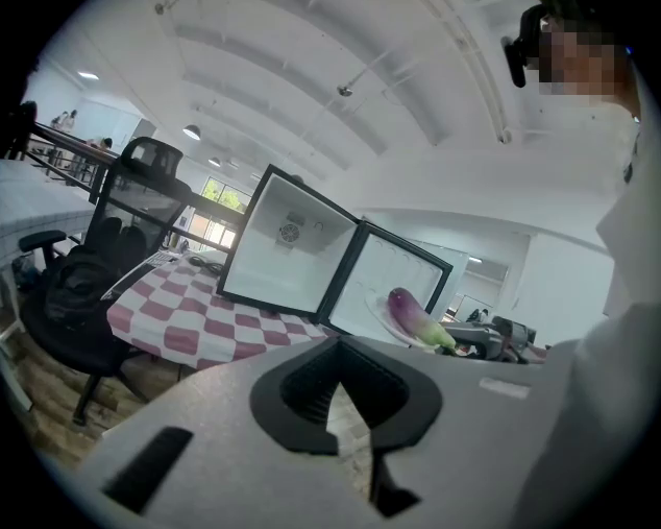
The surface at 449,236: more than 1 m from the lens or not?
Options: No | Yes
Yes
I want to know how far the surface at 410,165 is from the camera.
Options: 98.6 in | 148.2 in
98.6 in
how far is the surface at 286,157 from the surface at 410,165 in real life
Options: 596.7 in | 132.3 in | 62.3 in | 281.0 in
132.3 in
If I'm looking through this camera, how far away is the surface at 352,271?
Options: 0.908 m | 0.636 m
0.636 m
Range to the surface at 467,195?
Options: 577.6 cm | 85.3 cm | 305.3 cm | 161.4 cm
161.4 cm
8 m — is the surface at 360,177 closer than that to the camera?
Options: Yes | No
Yes
